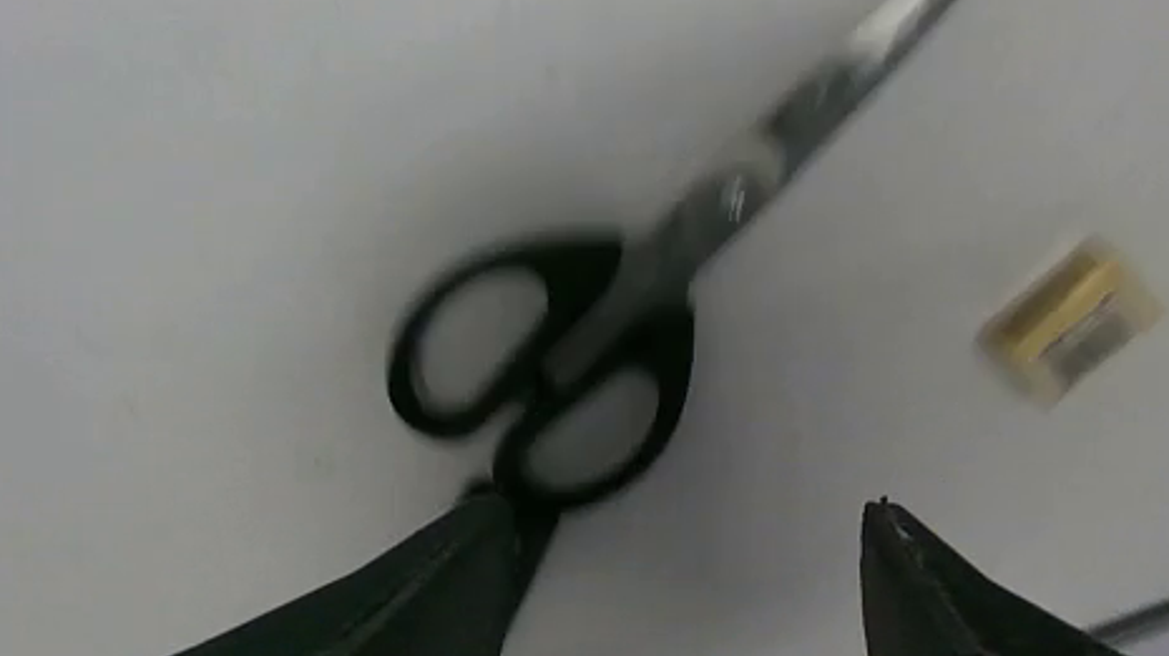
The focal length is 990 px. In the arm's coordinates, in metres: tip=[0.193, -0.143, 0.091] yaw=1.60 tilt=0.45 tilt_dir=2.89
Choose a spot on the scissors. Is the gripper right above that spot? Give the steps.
Scissors: pixel (617, 315)
Where the gripper would land: (650, 335)
Gap right in the picture ≈ -0.007 m
Gap up in the picture ≈ 0.004 m
Picture right, in the arm's axes = (cos(yaw), sin(yaw)) = (cos(1.60), sin(1.60)) = (-0.029, 1.000)
Picture up, in the arm's axes = (-sin(yaw), cos(yaw)) = (-1.000, -0.029)
Move = gap right · picture right + gap up · picture up = -0.007 · (-0.029, 1.000) + 0.004 · (-1.000, -0.029) = (-0.004, -0.007) m
New position = tip + move = (0.193, -0.143) + (-0.004, -0.007) = (0.189, -0.150) m
Distance to move = √((-0.004)² + (-0.007)²) = 0.008 m
Lined up (within 0.02 m)? 0.008 < 0.02, so yes
